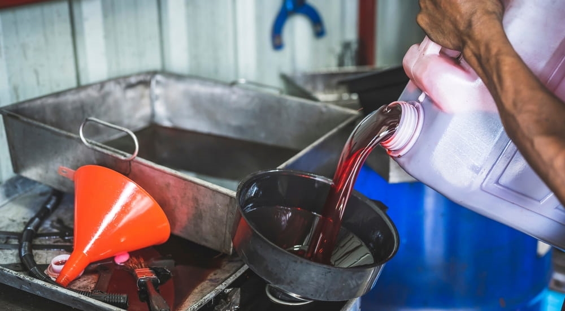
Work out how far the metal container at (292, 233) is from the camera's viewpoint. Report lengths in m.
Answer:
I'd estimate 1.297 m.
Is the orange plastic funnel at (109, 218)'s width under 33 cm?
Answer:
yep
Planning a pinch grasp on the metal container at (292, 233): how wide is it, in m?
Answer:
Probably around 0.220 m.
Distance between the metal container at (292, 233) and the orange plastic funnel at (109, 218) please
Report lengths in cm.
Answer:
approx 28.4 cm
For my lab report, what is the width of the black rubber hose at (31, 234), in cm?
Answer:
Something like 2.1 cm.
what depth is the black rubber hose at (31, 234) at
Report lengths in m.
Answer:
I'd say 1.461 m.
